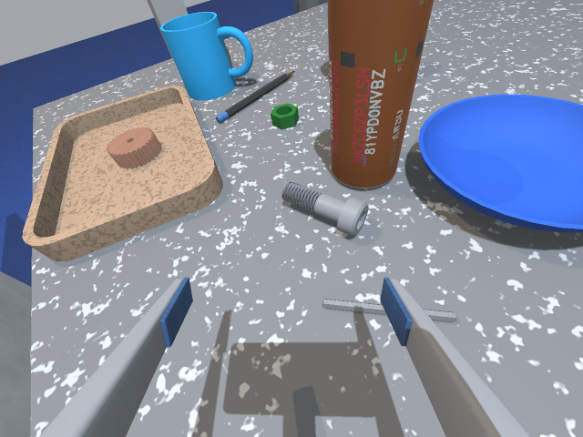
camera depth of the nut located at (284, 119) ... 0.276m
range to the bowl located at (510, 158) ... 0.209m
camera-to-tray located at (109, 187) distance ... 0.256m
